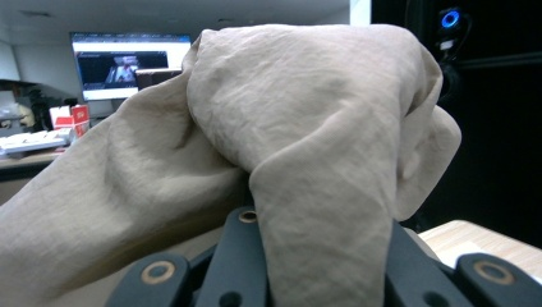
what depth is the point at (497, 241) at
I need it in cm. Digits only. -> 61.6
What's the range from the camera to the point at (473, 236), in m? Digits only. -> 0.638
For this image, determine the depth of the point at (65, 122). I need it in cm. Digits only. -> 139.9
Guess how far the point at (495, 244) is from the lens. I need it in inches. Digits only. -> 23.7
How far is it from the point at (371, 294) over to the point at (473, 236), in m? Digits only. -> 0.753
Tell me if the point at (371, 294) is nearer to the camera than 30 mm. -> No
